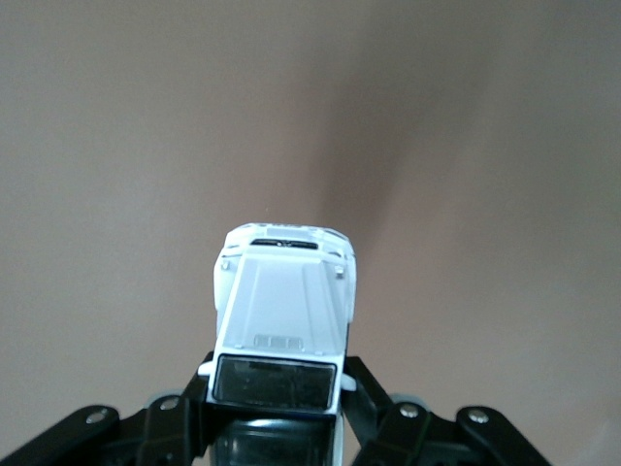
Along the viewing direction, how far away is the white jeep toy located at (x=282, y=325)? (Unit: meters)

0.125 m

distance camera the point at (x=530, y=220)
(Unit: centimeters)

36.7 cm

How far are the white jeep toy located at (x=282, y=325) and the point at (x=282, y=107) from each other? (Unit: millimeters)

228 mm

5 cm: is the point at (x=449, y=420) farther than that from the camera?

yes

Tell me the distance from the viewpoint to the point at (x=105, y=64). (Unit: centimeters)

28.2 cm

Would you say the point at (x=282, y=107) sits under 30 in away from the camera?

yes

